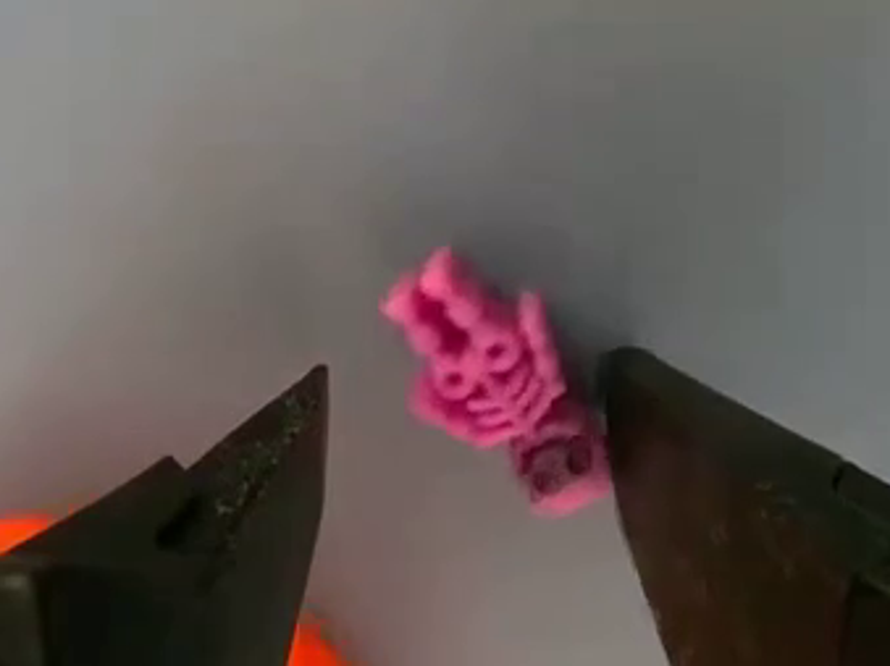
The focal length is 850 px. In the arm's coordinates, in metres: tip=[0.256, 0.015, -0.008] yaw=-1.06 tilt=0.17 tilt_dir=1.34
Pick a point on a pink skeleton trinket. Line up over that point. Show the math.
Pink skeleton trinket: pixel (492, 386)
Going straight down, the gripper lands at: (448, 393)
Gap right in the image ~ 0.006 m
Gap up in the image ~ 0.004 m
Image right, in the arm's axes = (cos(yaw), sin(yaw)) = (cos(-1.06), sin(-1.06)) = (0.489, -0.872)
Image up, in the arm's axes = (-sin(yaw), cos(yaw)) = (0.872, 0.489)
Move = gap right * image right + gap up * image up = 0.006 * (0.489, -0.872) + 0.004 * (0.872, 0.489) = (0.006, -0.003) m
Goal = tip + move = (0.256, 0.015) + (0.006, -0.003) = (0.262, 0.012) m
Distance to move = sqrt(0.006**2 + (-0.003)**2) = 0.007 m
Lined up before moving (within 0.02 m)? 0.007 < 0.02, so yes
